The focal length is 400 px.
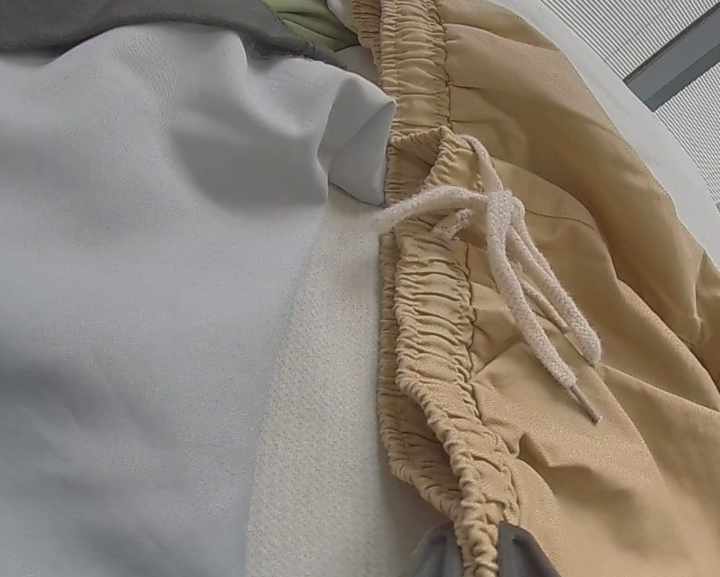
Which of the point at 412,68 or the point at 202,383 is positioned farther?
the point at 412,68

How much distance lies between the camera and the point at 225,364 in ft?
0.302

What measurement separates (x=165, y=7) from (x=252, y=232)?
0.070 m

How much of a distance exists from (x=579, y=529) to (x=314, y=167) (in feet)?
0.459

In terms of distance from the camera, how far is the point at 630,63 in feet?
3.546

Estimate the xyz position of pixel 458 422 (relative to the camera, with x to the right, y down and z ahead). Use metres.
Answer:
(0.024, 0.034, 0.098)

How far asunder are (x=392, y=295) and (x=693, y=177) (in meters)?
1.211

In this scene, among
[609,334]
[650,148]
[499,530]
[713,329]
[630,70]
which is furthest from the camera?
[630,70]

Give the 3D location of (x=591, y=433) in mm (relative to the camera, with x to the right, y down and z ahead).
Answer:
(81, 52, 121)

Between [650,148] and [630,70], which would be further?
[630,70]

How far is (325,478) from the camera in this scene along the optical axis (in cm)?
9.8

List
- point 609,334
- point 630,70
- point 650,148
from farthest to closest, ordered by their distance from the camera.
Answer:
1. point 630,70
2. point 650,148
3. point 609,334

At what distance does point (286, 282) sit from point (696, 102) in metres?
1.617

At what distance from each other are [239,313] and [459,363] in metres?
0.063

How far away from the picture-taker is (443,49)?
16.3cm

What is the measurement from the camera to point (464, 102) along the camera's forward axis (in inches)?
6.37

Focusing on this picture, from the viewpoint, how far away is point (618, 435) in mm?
126

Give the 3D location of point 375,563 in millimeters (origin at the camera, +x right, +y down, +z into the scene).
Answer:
(1, 69, 90)

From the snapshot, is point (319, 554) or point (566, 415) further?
point (566, 415)

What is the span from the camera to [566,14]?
1.000m

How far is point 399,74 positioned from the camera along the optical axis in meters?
0.163

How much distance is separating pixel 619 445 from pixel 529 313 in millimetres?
65

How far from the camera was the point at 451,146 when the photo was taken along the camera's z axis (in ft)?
0.465
